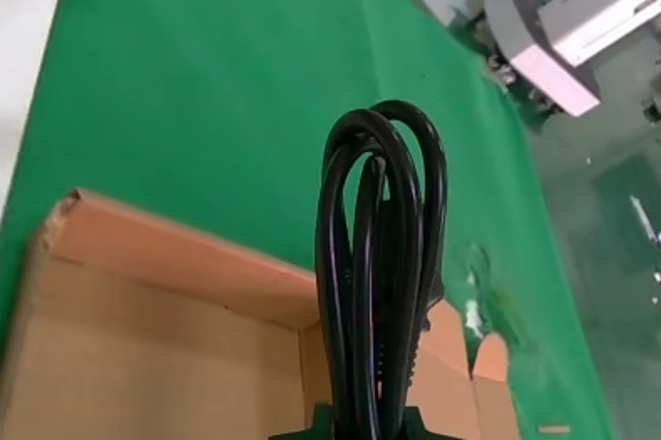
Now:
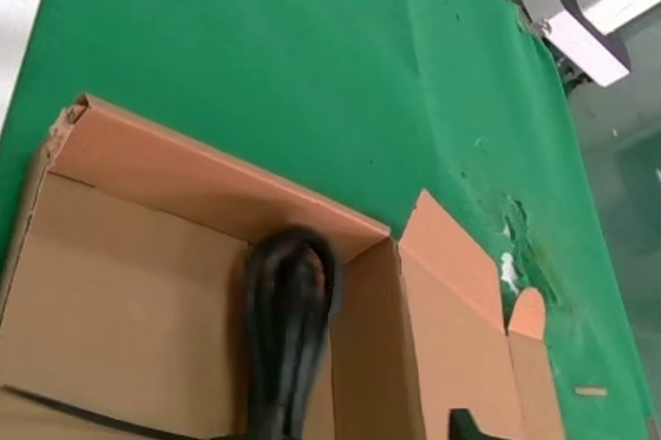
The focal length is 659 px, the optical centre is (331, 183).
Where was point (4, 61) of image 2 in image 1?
[2, 155]
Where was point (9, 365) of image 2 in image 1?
[11, 436]
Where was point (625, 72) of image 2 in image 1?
[595, 102]
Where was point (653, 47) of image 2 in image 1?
[624, 75]
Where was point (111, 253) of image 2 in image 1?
[101, 326]
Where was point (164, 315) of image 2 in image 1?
[150, 380]
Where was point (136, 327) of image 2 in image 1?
[124, 393]
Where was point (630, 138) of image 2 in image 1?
[603, 164]
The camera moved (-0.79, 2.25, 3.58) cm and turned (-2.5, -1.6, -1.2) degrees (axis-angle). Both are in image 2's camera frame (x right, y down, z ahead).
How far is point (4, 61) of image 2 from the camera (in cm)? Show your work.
Match in image 1: (2, 155)
Lens distortion: small
Corrected for the turn = (2, 155) rotated by (2.5, 1.6, 1.2) degrees = (25, 120)
Shift in y = 120 − 61 = 59 px
Pixels from centre = 120 − 183 = -63 px
Depth = (focal length × move down − pixels from centre × move ahead) ÷ shift = (659 × 2.25 − (-63) × 3.58) ÷ 59 = (1482.75 − (-225.54)) ÷ 59 = 1708.29 ÷ 59 = 29.0 cm
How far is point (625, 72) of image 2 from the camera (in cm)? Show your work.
Match in image 1: (595, 102)
Lens distortion: small
Corrected for the turn = (595, 102) rotated by (2.5, 1.6, 1.2) degrees = (620, 77)
Shift in x = 620 − 625 = -5 px, too small to triangulate
Depth by eye ≈ 293.5 cm
